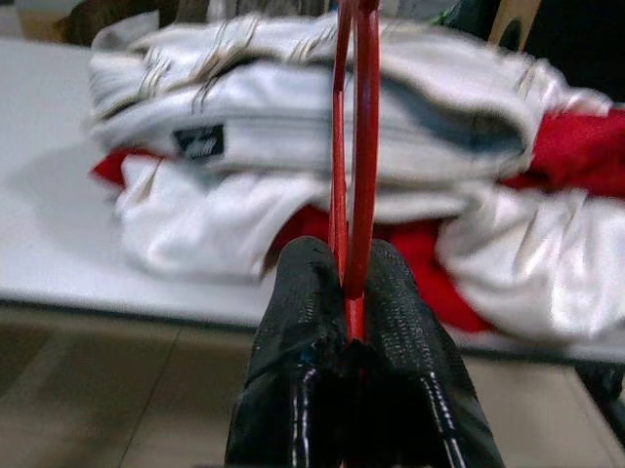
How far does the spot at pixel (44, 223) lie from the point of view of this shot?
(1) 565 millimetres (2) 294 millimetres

(2)

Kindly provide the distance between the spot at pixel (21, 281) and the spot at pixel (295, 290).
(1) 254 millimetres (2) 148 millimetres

(1)

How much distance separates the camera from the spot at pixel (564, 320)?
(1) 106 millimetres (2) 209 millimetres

(2)

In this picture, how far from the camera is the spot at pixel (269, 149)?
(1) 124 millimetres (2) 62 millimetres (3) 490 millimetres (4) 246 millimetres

(4)

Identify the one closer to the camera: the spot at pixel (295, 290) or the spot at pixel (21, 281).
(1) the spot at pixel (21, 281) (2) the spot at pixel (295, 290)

(2)

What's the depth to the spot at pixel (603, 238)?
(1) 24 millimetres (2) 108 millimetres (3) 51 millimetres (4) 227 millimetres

(4)

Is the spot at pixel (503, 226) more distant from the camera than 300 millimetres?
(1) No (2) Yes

(1)

